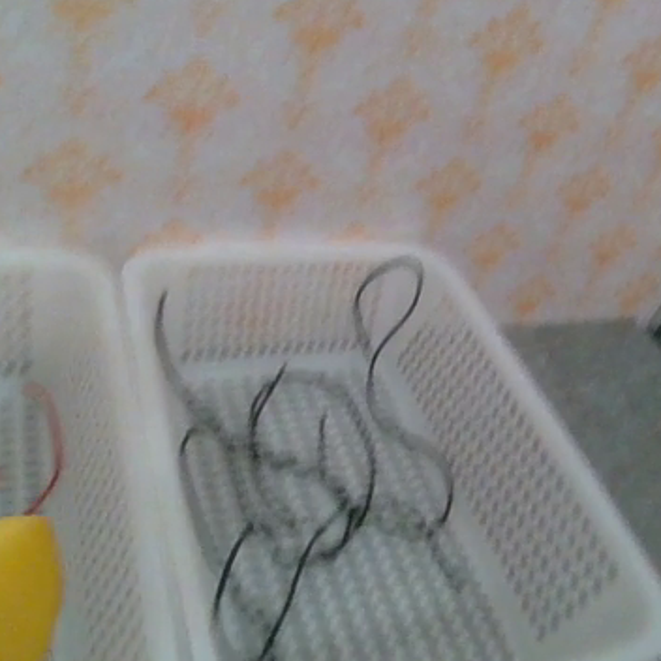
The baskets at pixel (x=141, y=445): still ahead of the fingertips after they advance 5.1 in in the direction they face? yes
To get my fingers lined up with the baskets at pixel (x=141, y=445), which way and how far do I move sideways? 4.8 in left
